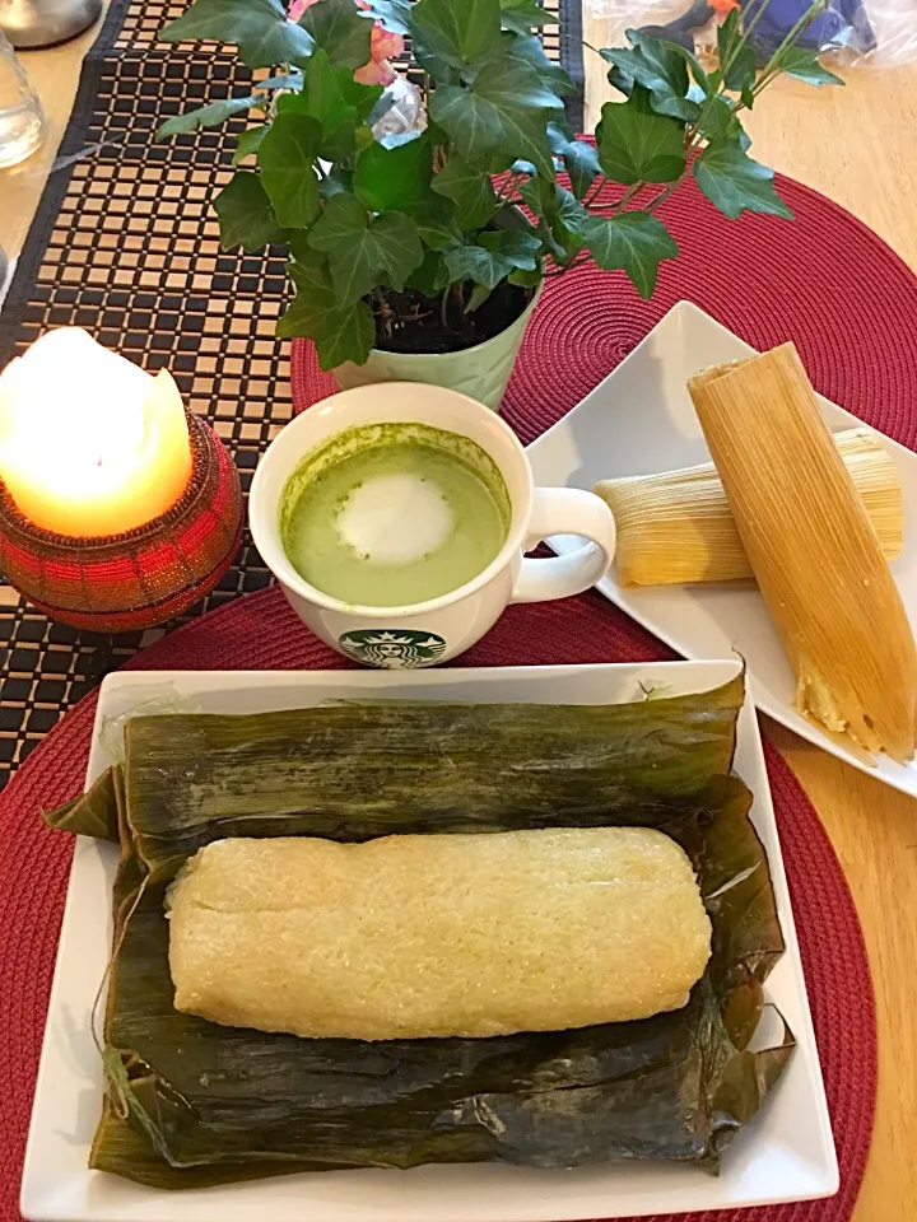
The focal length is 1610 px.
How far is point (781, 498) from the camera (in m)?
0.620
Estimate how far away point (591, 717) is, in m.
0.589
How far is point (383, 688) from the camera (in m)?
0.597
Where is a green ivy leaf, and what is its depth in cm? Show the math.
Pixel: (498, 115)
Opposite edges: (432, 97), (545, 127)
Size in the image = √((545 − 432)² + (127 − 97)²) = 117 px
Actual size ≈ 3.7 cm
Distance = focal length × actual size ÷ size in the image = 1610 × 3.7 ÷ 117 = 50.9 cm
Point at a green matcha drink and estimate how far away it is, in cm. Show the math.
Pixel: (395, 513)
Opposite edges: (280, 531), (507, 498)
Size in the image = √((507 − 280)² + (531 − 498)²) = 229 px
Actual size ≈ 8.5 cm
Distance = focal length × actual size ÷ size in the image = 1610 × 8.5 ÷ 229 = 59.8 cm
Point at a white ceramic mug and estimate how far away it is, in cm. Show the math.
Pixel: (465, 601)
Opposite edges: (251, 494), (608, 568)
Size in the image = √((608 − 251)² + (568 − 494)²) = 365 px
Actual size ≈ 13.0 cm
Distance = focal length × actual size ÷ size in the image = 1610 × 13.0 ÷ 365 = 57.3 cm
